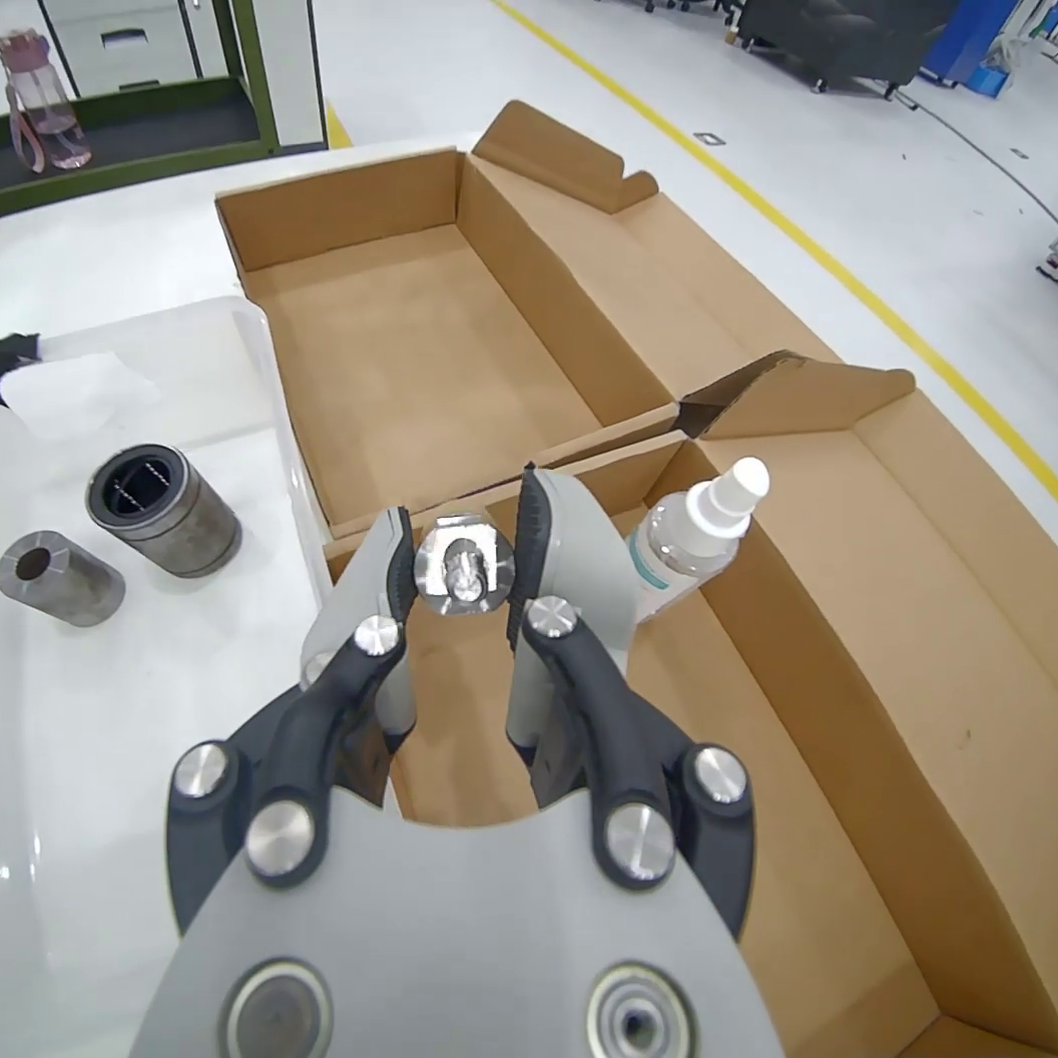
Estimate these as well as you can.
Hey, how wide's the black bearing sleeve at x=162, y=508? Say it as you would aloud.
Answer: five centimetres
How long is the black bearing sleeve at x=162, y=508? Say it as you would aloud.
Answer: eight centimetres
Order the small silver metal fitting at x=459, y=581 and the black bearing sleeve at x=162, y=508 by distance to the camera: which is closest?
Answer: the small silver metal fitting
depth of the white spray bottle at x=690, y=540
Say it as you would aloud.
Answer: nineteen centimetres
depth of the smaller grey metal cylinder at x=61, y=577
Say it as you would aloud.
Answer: twenty-three centimetres
